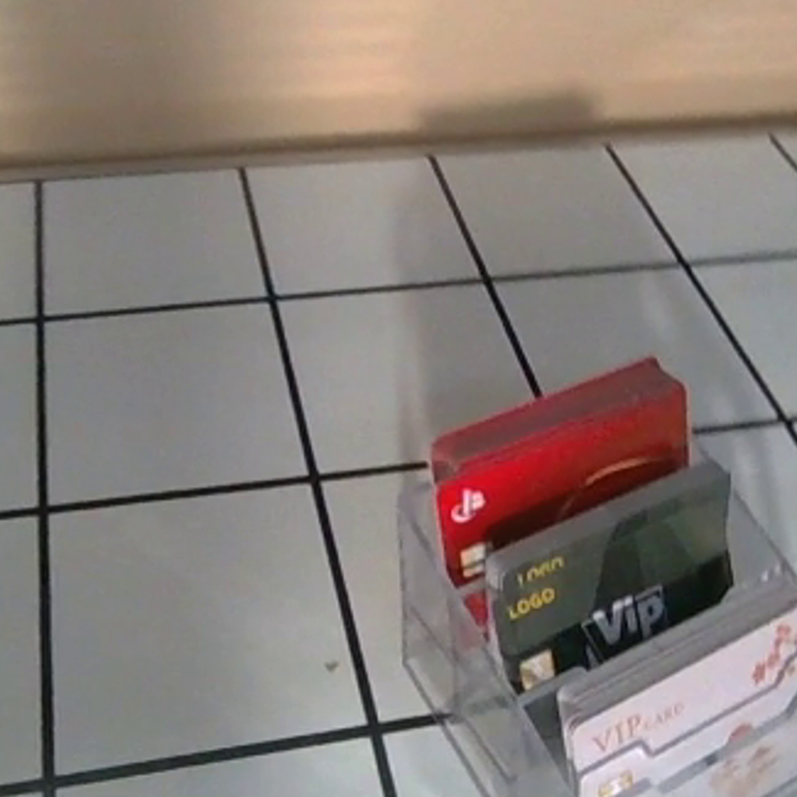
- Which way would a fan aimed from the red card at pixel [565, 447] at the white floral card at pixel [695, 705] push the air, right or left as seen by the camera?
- Right
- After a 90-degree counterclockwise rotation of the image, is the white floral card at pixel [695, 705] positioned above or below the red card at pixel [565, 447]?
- Above
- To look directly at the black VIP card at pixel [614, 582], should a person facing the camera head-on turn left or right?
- Left
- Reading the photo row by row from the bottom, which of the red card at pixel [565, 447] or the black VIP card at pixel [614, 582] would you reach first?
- The black VIP card
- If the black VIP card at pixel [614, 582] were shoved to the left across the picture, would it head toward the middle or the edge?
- The middle
